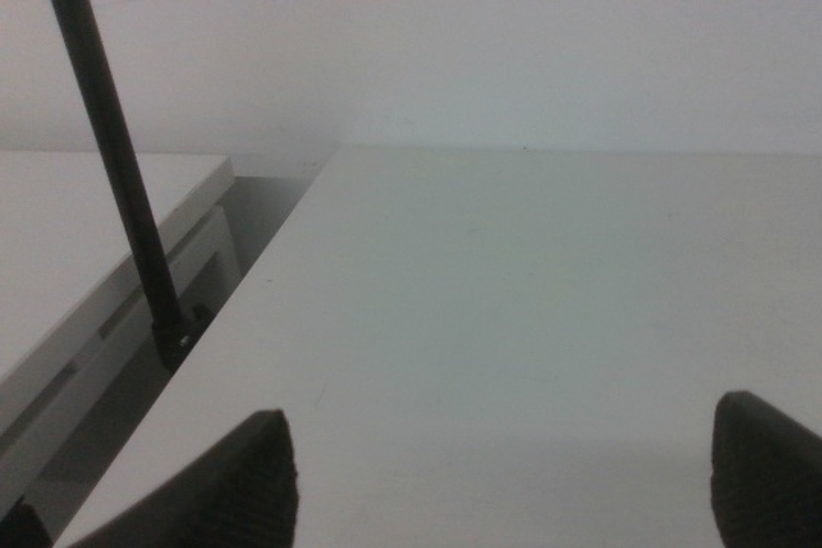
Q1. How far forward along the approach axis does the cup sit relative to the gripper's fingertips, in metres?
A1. Not in this picture.

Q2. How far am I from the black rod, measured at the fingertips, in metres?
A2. 0.401 m.

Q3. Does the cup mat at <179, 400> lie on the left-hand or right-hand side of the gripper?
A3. Not in this picture.

